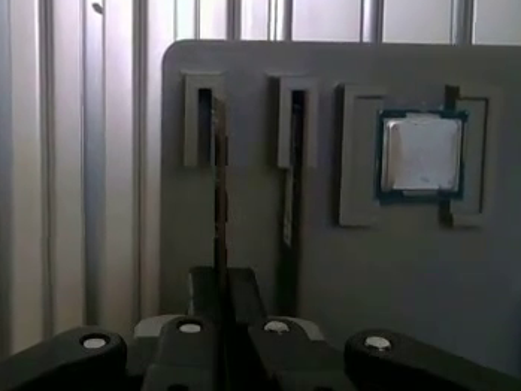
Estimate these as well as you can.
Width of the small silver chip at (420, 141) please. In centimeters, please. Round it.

3 centimeters.

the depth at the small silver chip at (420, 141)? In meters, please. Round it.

0.24 meters.

